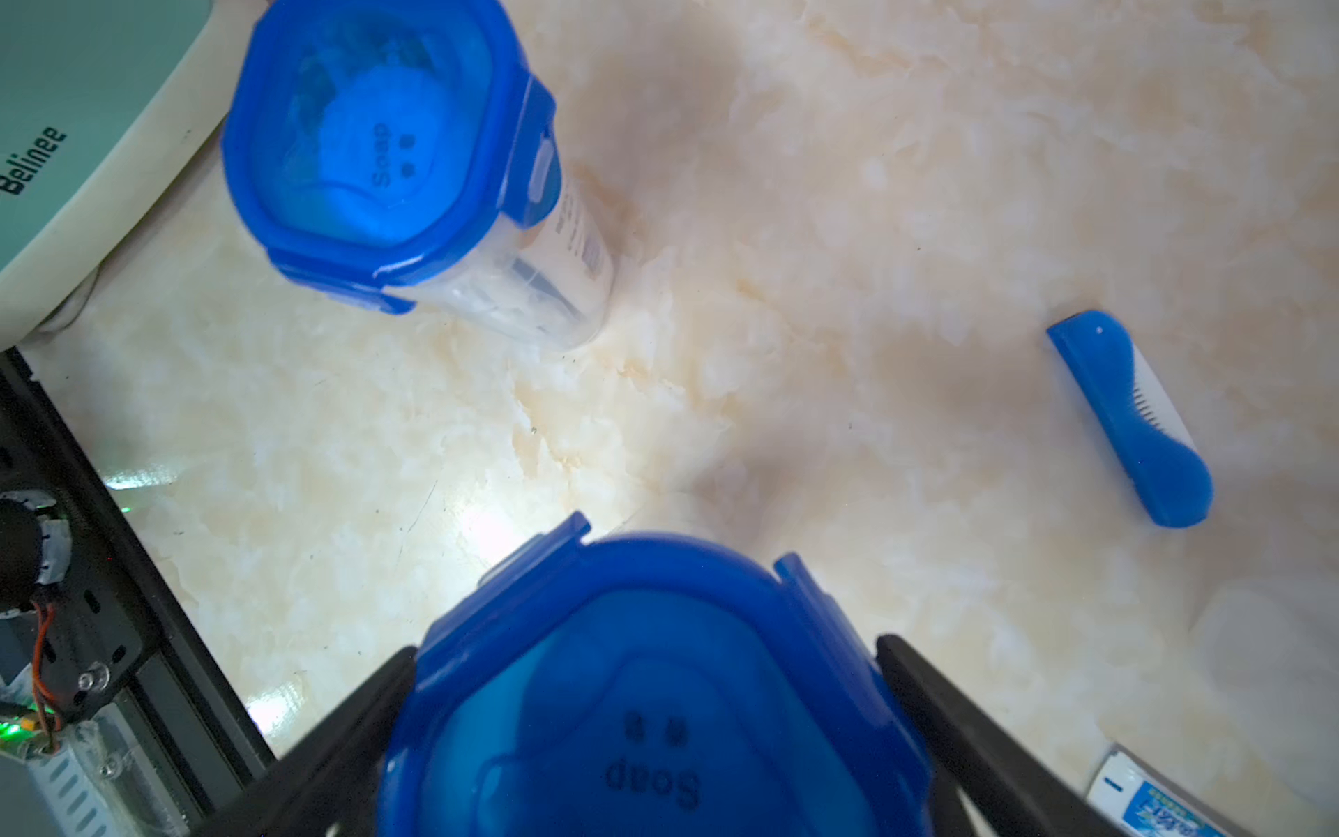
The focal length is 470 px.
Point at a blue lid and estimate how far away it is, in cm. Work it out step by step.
Location: (574, 736)
Edge pixels: (416, 675), (878, 675)
Span in the image = 878 - 416 = 462 px
Physical span: about 7.4 cm
Depth = focal length * physical span / span in the image = 470 * 7.4 / 462 = 7.5 cm
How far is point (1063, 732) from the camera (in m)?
0.22
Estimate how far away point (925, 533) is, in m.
0.23
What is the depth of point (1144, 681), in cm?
21.4
